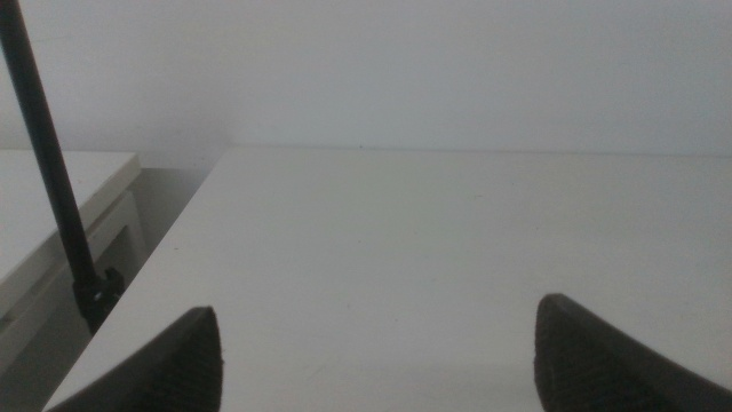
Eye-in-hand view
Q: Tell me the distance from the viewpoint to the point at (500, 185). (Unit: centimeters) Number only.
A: 55.5
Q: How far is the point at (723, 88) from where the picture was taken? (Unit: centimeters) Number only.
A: 58.4
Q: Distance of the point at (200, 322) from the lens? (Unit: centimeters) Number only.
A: 10.5
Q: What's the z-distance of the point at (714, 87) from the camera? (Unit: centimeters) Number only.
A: 58.4
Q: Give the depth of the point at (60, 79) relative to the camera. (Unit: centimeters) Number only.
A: 60.5
